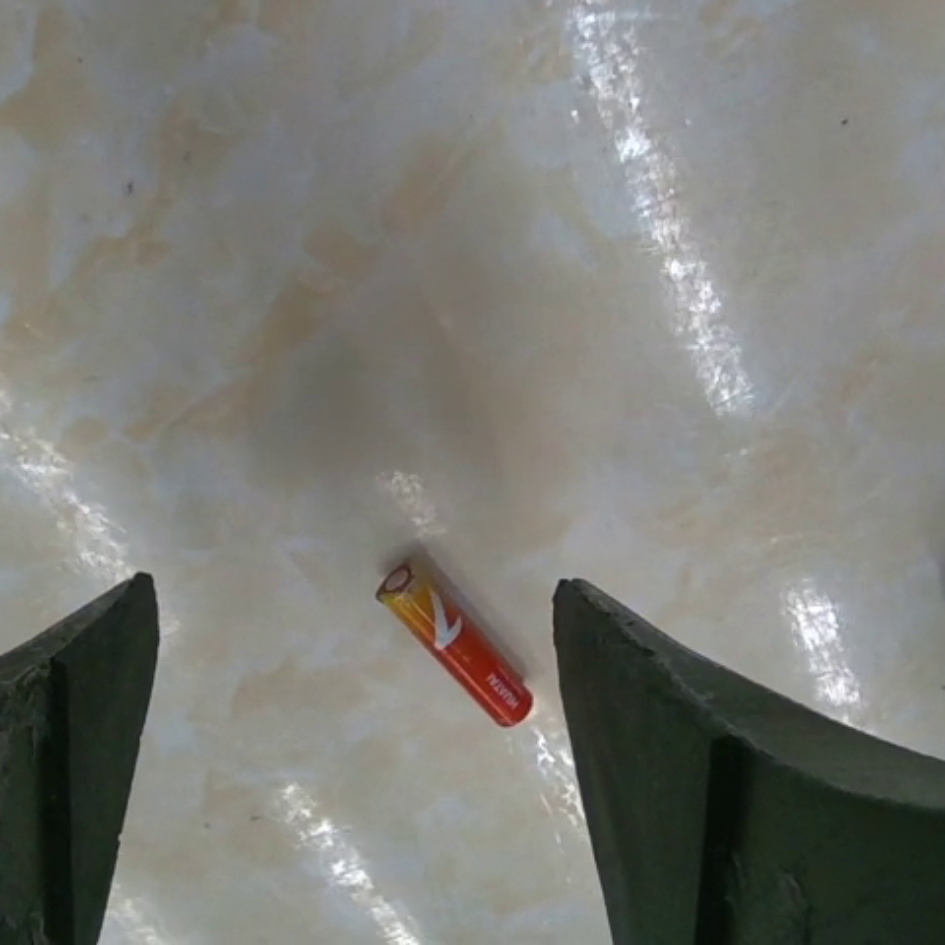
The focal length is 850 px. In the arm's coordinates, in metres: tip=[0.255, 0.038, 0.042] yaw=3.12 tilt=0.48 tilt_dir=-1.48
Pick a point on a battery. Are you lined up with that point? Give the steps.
Battery: at (436, 621)
Going straight down, the gripper lands at: (365, 522)
Gap right in the picture ≈ 0.015 m
Gap up in the picture ≈ -0.019 m
Picture right, in the arm's axes = (cos(yaw), sin(yaw)) = (cos(3.12), sin(3.12)) = (-1.000, 0.022)
Picture up, in the arm's axes = (-sin(yaw), cos(yaw)) = (-0.022, -1.000)
Move = gap right × picture right + gap up × picture up = 0.015 × (-1.000, 0.022) + (-0.019) × (-0.022, -1.000) = (-0.015, 0.019) m
Target = tip + move = (0.255, 0.038) + (-0.015, 0.019) = (0.240, 0.057) m
Length of the move = √((-0.015)² + 0.019²) = 0.024 m
Lined up (within 0.02 m)? 0.024 ≥ 0.02, so no
